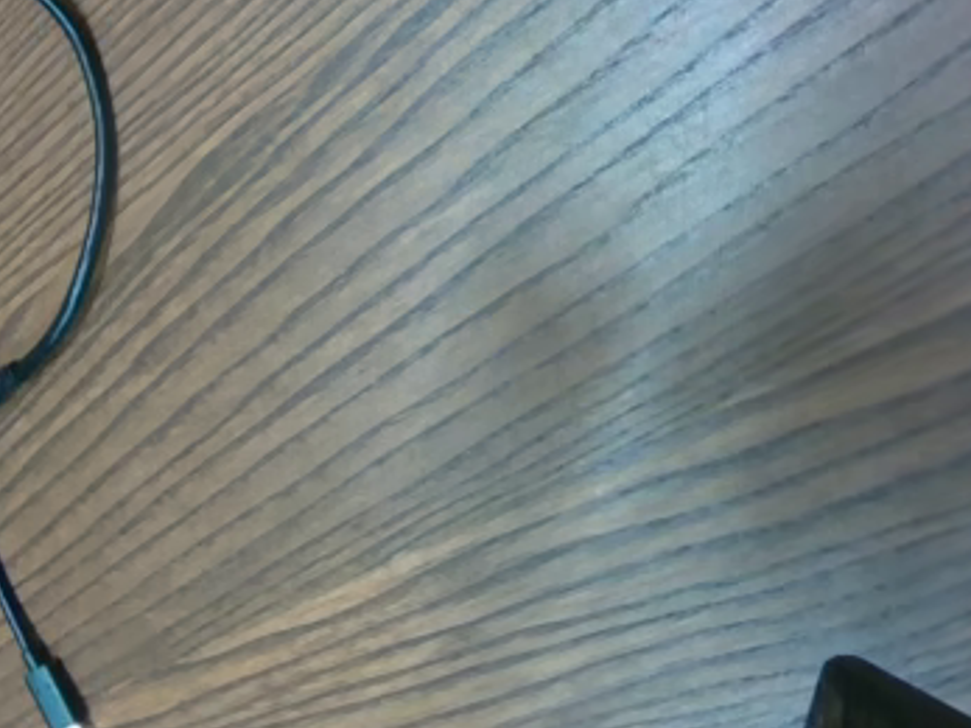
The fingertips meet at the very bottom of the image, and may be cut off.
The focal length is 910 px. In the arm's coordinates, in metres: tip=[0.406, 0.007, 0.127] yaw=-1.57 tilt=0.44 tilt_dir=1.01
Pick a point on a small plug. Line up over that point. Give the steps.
Small plug: at (48, 679)
Spot straight below the gripper: (582, 407)
Offset right in the picture: about -0.170 m
Offset up in the picture: about -0.110 m
Picture right, in the arm's axes = (cos(yaw), sin(yaw)) = (cos(-1.57), sin(-1.57)) = (0.001, -1.000)
Picture up, in the arm's axes = (-sin(yaw), cos(yaw)) = (1.000, 0.001)
Move = offset right * picture right + offset up * picture up = -0.170 * (0.001, -1.000) + (-0.110) * (1.000, 0.001) = (-0.110, 0.170) m
Target = tip + move = (0.406, 0.007) + (-0.110, 0.170) = (0.296, 0.177) m
Length of the move = sqrt((-0.110)^2 + 0.170^2) = 0.202 m
Lined up to begin with (within 0.02 m)? 0.202 >= 0.02, so no
